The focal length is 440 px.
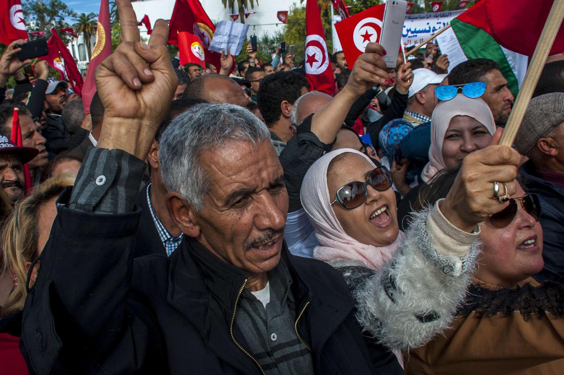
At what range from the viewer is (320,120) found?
2738 mm

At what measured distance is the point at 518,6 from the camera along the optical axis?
7.46 feet

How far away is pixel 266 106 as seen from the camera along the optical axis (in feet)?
14.4

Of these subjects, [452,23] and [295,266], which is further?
[452,23]

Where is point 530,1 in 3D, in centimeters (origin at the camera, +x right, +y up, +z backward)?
(119, 89, -212)

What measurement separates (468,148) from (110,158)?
247 centimetres

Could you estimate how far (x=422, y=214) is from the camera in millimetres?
1561

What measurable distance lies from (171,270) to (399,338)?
2.87 ft

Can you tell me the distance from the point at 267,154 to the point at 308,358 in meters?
0.76

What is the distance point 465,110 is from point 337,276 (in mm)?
1893

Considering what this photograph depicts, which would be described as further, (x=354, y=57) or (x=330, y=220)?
(x=354, y=57)

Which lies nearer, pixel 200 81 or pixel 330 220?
pixel 330 220

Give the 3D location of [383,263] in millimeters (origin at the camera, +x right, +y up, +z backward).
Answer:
(495, -369, -2160)

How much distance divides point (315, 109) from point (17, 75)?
15.1 feet

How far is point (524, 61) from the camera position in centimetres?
345

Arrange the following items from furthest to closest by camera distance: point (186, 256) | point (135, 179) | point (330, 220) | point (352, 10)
point (352, 10) > point (330, 220) > point (186, 256) > point (135, 179)

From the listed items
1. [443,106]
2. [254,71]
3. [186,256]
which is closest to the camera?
[186,256]

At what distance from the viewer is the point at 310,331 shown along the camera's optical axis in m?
1.57

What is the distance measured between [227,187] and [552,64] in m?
3.55

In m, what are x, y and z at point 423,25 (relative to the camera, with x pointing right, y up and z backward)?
(3.95, 4.53, -12.35)

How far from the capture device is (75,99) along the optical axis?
19.6 ft

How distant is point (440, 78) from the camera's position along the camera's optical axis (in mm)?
4422

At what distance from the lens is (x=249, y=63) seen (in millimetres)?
11805
